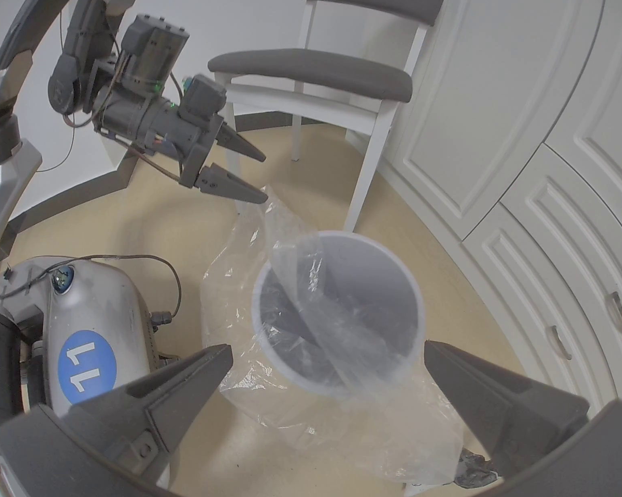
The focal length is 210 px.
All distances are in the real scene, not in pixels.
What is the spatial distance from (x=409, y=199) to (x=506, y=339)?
58.9cm

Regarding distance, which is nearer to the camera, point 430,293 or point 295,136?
point 430,293

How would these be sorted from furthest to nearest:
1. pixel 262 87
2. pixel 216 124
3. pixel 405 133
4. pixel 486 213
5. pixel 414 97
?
pixel 405 133, pixel 414 97, pixel 486 213, pixel 262 87, pixel 216 124

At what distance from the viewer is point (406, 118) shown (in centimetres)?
60.3

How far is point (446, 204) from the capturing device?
22.56 inches

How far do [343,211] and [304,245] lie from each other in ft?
1.410

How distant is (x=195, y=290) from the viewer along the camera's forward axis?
0.491 m

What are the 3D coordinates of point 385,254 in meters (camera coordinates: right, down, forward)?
(0.113, 0.010, 0.309)

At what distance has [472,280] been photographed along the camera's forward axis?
55.0cm

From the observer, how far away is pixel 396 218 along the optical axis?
70.3 centimetres

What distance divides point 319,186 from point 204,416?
30.05 inches

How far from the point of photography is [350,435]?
0.333 m

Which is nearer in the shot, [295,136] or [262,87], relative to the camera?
[262,87]

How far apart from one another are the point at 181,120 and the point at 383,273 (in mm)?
329

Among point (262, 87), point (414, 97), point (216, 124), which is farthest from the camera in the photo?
point (414, 97)

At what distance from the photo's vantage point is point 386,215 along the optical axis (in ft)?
2.326

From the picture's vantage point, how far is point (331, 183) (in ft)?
2.572

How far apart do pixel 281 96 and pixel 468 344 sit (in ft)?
2.393

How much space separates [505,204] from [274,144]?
0.942 m

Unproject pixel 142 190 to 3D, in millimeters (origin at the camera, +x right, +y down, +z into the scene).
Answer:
(-672, -222, 685)

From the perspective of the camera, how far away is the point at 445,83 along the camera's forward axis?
0.420 m

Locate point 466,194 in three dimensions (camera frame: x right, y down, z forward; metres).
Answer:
(0.443, -0.153, 0.496)

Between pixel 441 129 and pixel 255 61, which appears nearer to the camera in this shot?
pixel 255 61
